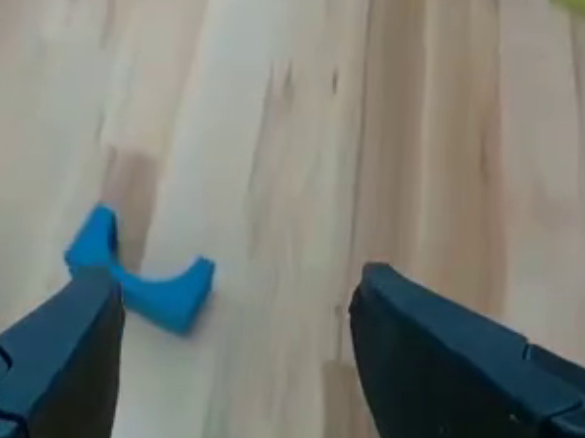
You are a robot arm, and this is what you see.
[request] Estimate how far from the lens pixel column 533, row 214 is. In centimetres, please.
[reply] 35.4
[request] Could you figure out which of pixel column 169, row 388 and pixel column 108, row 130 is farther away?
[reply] pixel column 108, row 130
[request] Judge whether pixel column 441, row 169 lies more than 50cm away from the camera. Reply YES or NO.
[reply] NO
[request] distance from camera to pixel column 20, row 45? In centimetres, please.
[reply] 33.4
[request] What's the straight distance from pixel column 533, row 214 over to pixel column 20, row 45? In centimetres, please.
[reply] 29.1
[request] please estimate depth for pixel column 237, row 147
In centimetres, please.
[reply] 33.5
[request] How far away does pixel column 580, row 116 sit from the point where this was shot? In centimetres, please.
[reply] 38.7
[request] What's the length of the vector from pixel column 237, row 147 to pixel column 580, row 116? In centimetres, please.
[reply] 19.6
